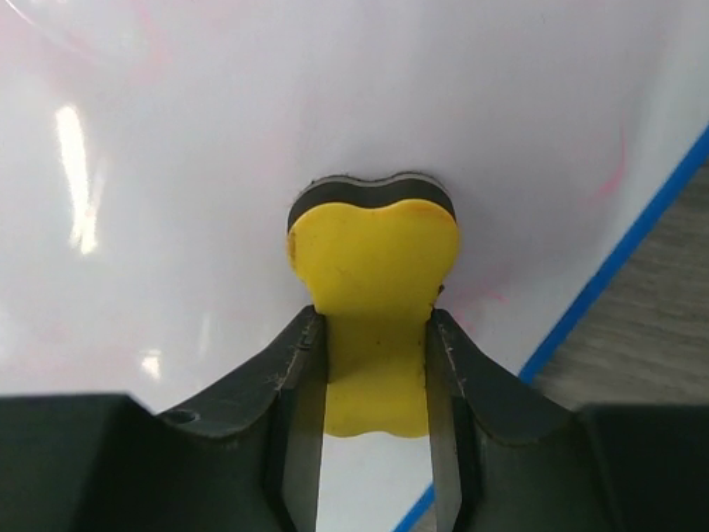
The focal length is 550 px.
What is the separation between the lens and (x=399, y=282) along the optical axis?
5.04 inches

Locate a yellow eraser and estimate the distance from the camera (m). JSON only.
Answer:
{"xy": [375, 261], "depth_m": 0.126}

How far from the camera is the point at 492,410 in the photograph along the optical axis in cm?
7.7

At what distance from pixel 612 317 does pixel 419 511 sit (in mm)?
101

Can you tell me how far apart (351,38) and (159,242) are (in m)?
0.083

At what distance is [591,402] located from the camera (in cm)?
18.6

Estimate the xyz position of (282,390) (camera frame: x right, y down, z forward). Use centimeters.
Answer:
(-1.1, 1.9, 8.6)

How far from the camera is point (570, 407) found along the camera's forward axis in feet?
0.624

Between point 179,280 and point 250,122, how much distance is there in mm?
56

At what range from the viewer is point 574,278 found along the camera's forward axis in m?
0.160

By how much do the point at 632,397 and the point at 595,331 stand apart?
0.080ft

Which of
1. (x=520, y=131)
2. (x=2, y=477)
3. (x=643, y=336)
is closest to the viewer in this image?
(x=2, y=477)

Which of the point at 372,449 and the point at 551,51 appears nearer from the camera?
the point at 551,51

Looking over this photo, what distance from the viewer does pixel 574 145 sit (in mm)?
145

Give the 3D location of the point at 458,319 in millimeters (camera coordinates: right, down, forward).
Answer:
(32, 17, 170)

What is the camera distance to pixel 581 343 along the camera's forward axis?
188 mm

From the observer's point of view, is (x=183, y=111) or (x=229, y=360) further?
(x=229, y=360)

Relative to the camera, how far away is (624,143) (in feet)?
0.467
